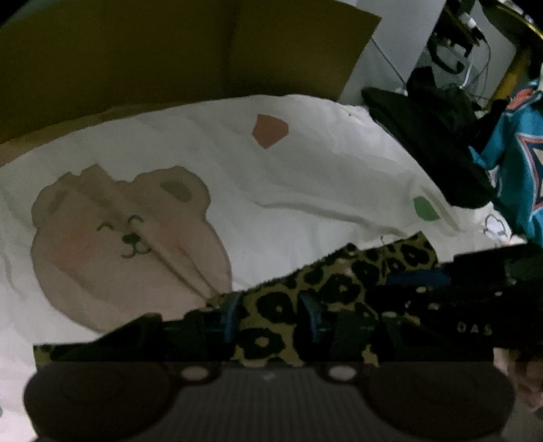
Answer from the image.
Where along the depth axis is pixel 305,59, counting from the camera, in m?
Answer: 0.336 m
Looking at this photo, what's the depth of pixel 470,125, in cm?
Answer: 39.9 cm
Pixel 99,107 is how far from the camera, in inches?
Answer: 11.6 in
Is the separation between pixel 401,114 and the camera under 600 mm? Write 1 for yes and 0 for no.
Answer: 1
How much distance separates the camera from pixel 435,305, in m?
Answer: 0.109 m
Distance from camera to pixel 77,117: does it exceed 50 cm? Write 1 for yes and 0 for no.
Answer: 0
